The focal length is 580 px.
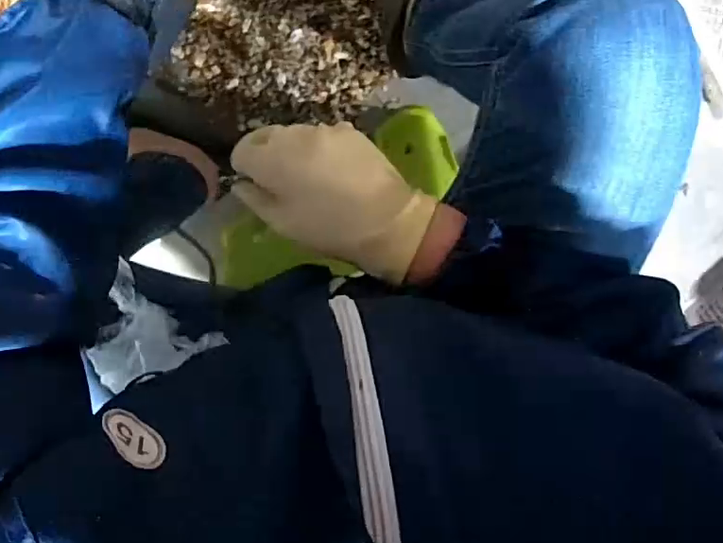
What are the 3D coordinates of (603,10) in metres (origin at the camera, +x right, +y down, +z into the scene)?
(0.142, -0.135, 0.283)

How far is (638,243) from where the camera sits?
14.19 inches

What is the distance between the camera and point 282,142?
0.360m

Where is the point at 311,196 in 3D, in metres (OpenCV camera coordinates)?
(-0.030, -0.046, 0.352)

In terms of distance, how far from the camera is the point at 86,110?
0.940 feet

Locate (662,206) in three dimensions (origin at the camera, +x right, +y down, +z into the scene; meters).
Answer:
(0.195, -0.030, 0.338)

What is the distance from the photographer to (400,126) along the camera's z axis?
0.767 meters

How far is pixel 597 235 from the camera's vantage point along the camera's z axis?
1.148ft

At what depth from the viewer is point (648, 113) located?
0.947 feet

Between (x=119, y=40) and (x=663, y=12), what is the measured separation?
0.320m

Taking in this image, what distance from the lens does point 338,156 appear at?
35.7cm

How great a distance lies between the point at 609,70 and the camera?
28.5cm

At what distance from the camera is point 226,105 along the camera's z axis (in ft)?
2.537
